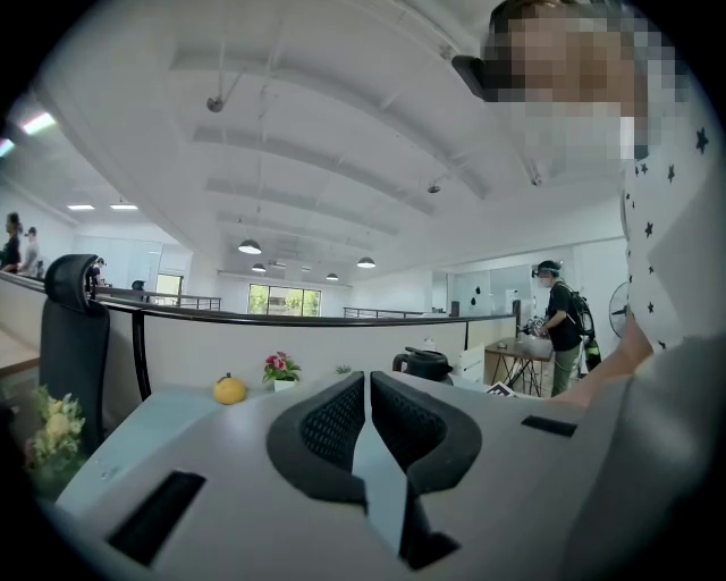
Looking at this photo, what's the depth of the orange fruit at column 228, row 390? Use m. Digits only.
=> 0.38
Compute the depth of pixel column 399, row 294 in camera coordinates. Use m. Digits only.
=> 5.18
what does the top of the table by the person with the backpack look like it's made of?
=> Wood, by the look
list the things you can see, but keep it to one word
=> Office
How far is pixel column 271, row 319 from me, looking through this camera? Use m. Digits only.
=> 0.56
Has the flower pot at column 279, row 371 got more than 0.78m of space between it and the camera?
=> Nope
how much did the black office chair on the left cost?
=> I can't tell the chair's price from a photo.
